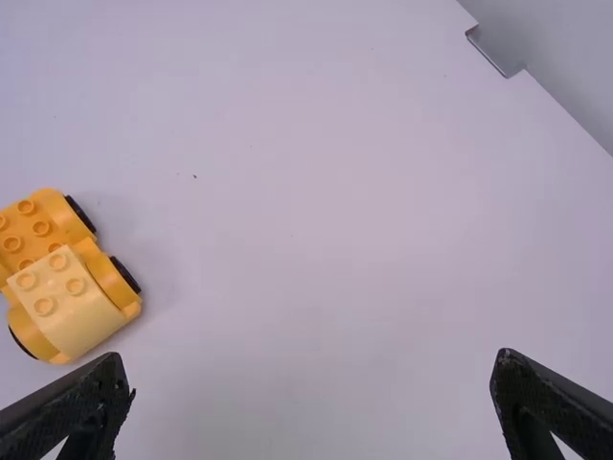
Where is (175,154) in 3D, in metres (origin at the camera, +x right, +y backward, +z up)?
(-0.094, -0.266, 0.057)

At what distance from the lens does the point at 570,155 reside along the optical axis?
1.144 ft

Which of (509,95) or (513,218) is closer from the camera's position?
(513,218)

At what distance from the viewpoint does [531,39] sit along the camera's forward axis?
0.377 m

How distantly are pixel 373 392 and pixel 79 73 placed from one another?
304mm

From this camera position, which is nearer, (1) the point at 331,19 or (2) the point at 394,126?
(2) the point at 394,126

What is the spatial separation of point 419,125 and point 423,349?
0.607 ft

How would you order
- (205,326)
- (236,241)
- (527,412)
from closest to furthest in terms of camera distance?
(527,412)
(205,326)
(236,241)

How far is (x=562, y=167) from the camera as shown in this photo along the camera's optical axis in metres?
0.342

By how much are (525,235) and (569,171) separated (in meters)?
0.093

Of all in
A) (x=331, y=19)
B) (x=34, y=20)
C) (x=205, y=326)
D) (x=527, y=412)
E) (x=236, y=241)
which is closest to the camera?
(x=527, y=412)

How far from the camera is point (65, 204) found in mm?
211

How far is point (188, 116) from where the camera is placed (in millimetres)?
278

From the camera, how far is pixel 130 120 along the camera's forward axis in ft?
0.878

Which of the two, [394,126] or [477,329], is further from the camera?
[394,126]

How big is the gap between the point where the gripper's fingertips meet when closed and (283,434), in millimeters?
151

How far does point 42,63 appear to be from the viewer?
268 millimetres

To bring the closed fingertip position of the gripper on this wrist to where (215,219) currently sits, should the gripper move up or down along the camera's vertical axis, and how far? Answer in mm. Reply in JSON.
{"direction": "up", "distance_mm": 45}

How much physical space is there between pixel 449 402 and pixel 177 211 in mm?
221

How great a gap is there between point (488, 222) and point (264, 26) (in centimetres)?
25.2

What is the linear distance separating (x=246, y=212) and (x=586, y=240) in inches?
11.29

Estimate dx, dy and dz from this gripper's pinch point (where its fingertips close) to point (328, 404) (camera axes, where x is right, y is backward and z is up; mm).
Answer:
(12, -135, -70)

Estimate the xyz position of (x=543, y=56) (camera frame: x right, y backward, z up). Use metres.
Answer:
(0.239, -0.377, 0.181)

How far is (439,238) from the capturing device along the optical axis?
0.942 ft

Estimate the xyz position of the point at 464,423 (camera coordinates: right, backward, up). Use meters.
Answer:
(0.102, -0.243, -0.123)

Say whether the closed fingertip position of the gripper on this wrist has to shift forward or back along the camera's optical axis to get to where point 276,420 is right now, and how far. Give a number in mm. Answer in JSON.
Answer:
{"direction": "forward", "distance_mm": 127}

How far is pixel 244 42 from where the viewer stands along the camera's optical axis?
0.313 meters
